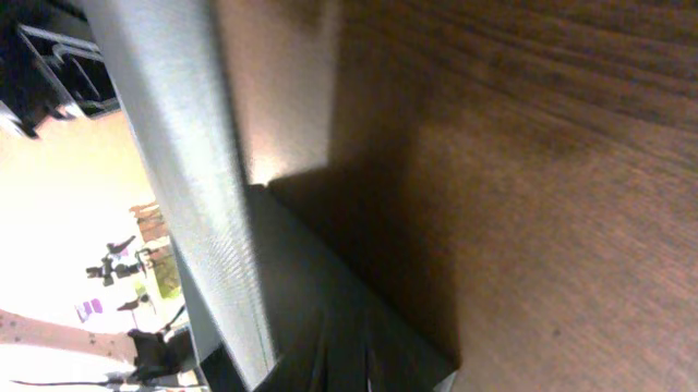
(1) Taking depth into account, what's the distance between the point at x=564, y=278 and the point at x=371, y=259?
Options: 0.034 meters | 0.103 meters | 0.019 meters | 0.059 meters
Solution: 0.103 meters
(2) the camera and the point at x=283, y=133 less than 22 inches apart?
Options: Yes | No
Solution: Yes
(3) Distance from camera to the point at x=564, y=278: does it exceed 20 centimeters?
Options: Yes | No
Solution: No
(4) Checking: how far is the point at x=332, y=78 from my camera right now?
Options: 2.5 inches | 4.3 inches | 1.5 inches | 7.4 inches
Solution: 7.4 inches
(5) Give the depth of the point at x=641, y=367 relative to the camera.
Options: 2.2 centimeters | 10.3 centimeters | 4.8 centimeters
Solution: 10.3 centimeters
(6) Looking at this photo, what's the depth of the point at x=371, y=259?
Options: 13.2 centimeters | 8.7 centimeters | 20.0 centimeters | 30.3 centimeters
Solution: 20.0 centimeters
